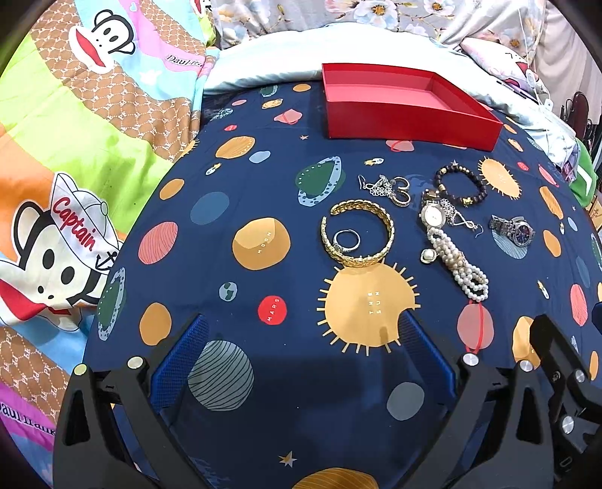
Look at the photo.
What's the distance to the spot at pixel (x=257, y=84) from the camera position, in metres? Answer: about 0.39 metres
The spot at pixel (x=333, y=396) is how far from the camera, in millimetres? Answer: about 112 millimetres
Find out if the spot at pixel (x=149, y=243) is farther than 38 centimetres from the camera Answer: no
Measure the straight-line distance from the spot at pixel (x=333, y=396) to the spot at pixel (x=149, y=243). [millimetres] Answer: about 204 millimetres
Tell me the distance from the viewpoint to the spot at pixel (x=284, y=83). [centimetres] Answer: about 40 centimetres
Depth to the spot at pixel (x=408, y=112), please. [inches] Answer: about 8 inches
